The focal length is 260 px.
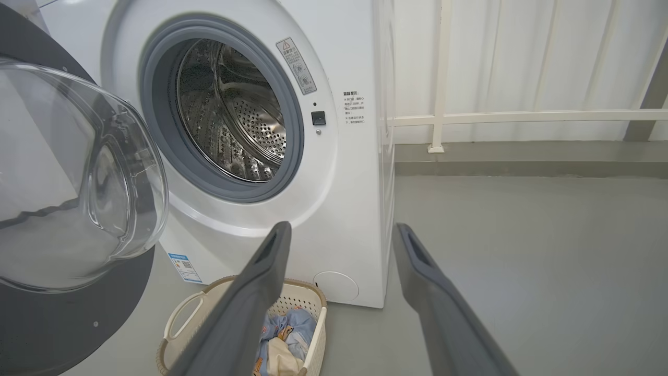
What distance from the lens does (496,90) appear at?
0.99 m

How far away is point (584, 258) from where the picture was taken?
0.62 m

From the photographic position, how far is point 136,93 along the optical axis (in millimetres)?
452

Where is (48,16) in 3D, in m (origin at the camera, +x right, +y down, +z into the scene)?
(-0.484, -0.294, 0.411)

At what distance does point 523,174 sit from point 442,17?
26.09 inches

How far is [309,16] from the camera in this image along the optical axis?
12.60 inches

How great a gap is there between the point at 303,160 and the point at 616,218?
0.95m

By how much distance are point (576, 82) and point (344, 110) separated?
1.06 meters

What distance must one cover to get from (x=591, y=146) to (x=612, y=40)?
39.9 centimetres

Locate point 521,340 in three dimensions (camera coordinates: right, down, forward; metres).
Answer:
(0.368, 0.294, 0.484)

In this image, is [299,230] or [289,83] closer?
[289,83]

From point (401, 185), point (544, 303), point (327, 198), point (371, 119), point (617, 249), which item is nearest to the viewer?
point (371, 119)

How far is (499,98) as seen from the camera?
1.00m

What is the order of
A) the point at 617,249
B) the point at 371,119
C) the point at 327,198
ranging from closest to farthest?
the point at 371,119, the point at 327,198, the point at 617,249

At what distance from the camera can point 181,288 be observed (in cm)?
72.6

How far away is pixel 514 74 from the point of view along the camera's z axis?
0.95 meters

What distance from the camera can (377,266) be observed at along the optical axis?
496mm

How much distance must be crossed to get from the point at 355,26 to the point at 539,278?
0.68 m

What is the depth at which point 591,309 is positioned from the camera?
20.05 inches

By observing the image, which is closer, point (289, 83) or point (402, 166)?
point (289, 83)

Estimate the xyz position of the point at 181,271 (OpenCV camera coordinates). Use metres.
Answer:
(-0.398, 0.226, 0.692)

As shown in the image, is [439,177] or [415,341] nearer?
[415,341]

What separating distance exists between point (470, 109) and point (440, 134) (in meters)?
0.15
